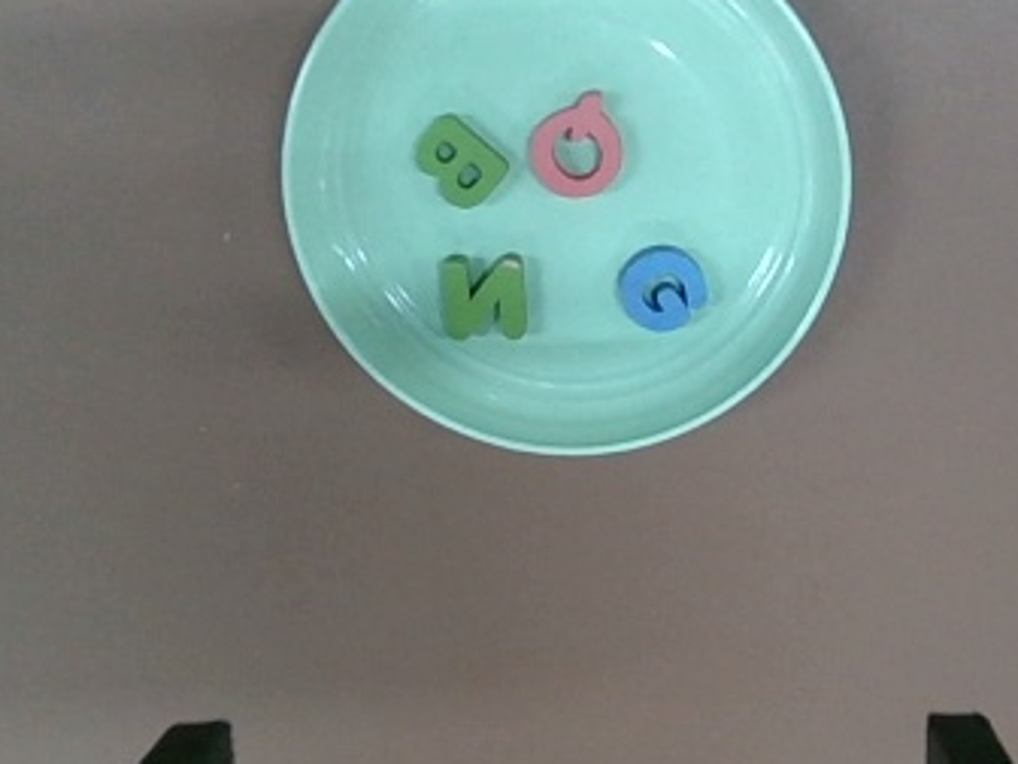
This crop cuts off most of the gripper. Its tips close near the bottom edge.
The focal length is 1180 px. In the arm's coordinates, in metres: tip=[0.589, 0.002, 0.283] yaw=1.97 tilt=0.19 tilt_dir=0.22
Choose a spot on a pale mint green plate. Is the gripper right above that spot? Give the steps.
Pale mint green plate: pixel (525, 4)
Going straight down, the gripper lands at: (645, 247)
Gap right in the picture ≈ -0.041 m
Gap up in the picture ≈ 0.088 m
Picture right, in the arm's axes = (cos(yaw), sin(yaw)) = (cos(1.97), sin(1.97)) = (-0.389, 0.921)
Picture up, in the arm's axes = (-sin(yaw), cos(yaw)) = (-0.921, -0.389)
Move = gap right × picture right + gap up × picture up = -0.041 × (-0.389, 0.921) + 0.088 × (-0.921, -0.389) = (-0.065, -0.072) m
Target = tip + move = (0.589, 0.002) + (-0.065, -0.072) = (0.524, -0.070) m
Distance to move = √((-0.065)² + (-0.072)²) = 0.097 m
Lined up (within 0.02 m)? 0.097 ≥ 0.02, so no
